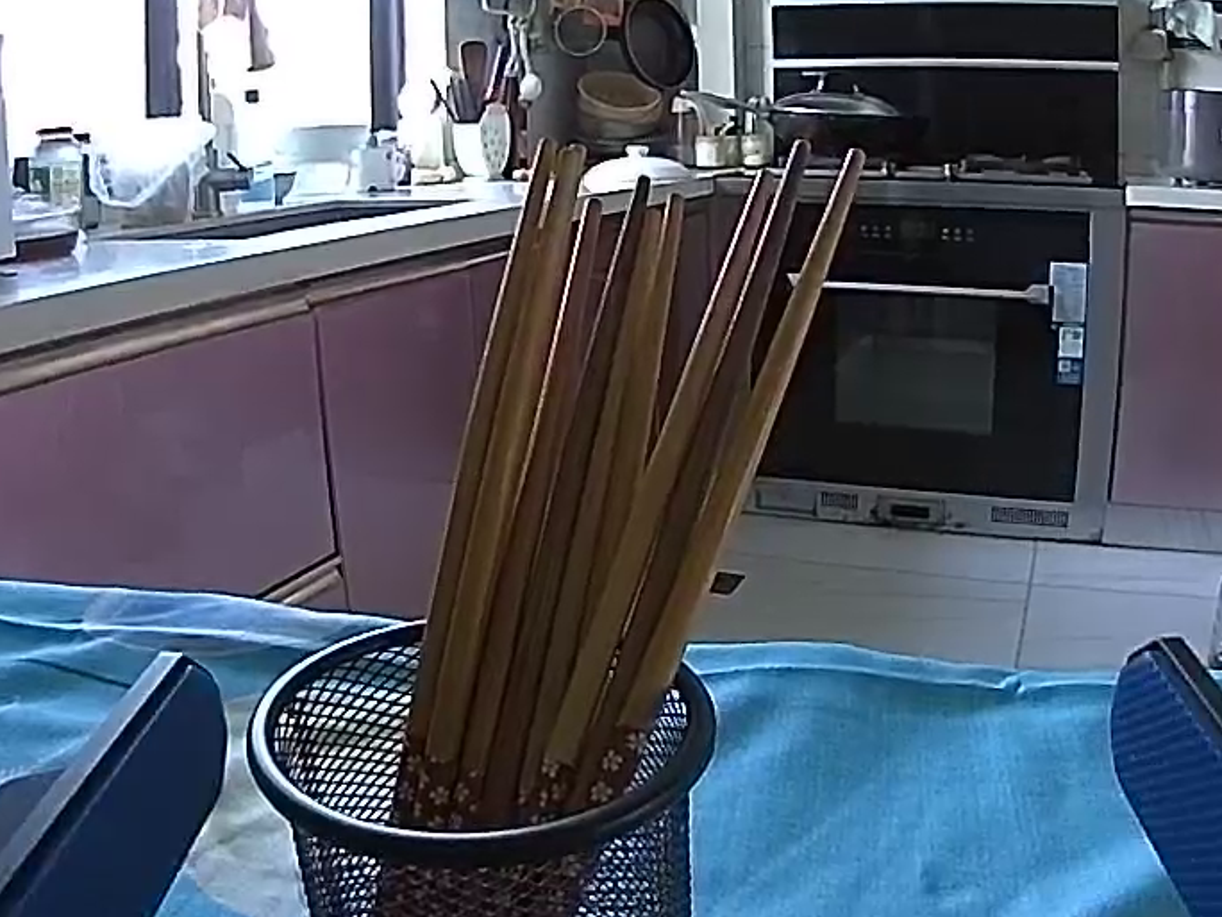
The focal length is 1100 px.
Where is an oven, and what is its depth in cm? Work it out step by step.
Location: (958, 374)
Endpoints: (928, 526), (959, 179)
Size in the image = √((959 − 928)² + (526 − 179)²) = 348 px
Actual size ≈ 77.4 cm
Depth = focal length × actual size ÷ size in the image = 1100 × 77.4 ÷ 348 = 244.7 cm
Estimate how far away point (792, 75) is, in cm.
274.3
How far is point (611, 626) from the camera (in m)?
0.220
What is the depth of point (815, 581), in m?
2.193
